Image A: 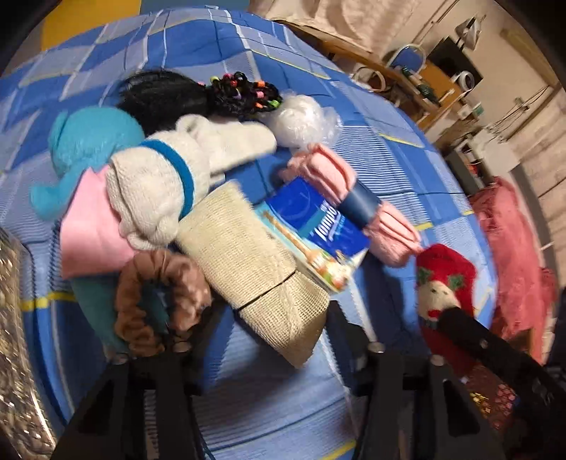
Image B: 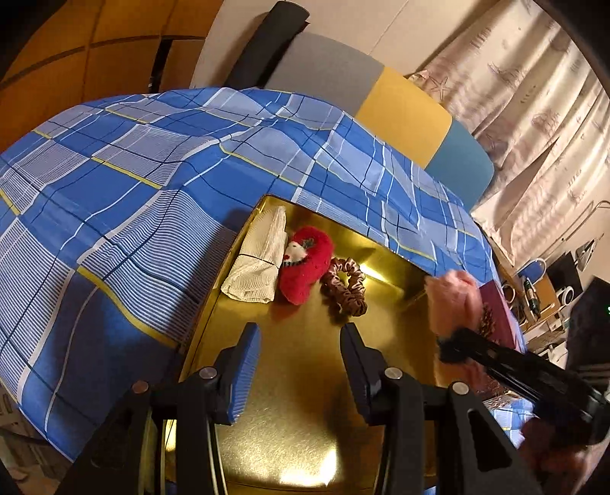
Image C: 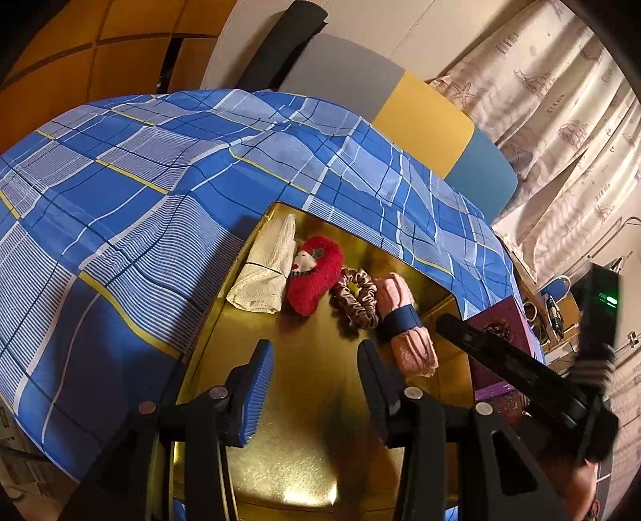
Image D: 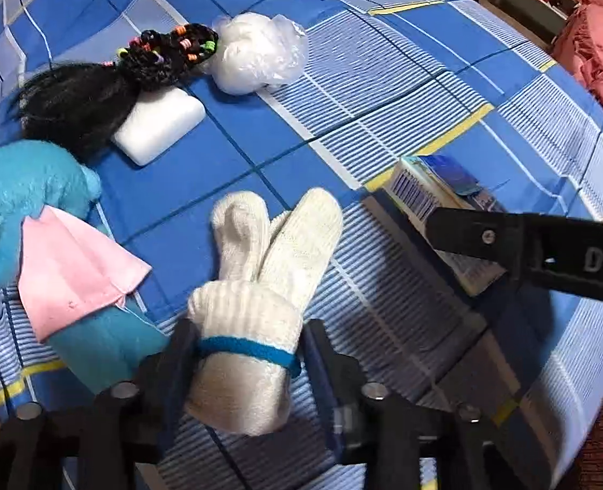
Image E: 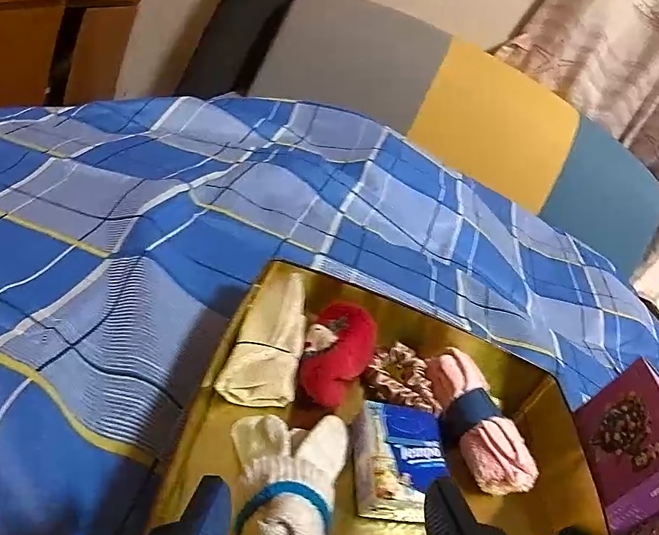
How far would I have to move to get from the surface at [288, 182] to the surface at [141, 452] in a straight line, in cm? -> It's about 44.2 cm.
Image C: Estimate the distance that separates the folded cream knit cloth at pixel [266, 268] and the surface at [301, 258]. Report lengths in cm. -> Roughly 4.2 cm in a straight line.
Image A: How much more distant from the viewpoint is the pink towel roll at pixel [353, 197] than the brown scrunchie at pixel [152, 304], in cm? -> by 4.5 cm
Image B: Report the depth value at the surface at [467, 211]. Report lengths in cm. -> 96.0 cm or so.
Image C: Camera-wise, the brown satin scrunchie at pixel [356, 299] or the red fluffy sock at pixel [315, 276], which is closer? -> Should be the red fluffy sock.
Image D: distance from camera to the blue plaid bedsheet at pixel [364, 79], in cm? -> That's 23.4 cm.
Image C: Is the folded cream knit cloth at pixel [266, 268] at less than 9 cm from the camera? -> No
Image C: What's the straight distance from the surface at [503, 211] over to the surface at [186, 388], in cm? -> Best guess: 145.6 cm.
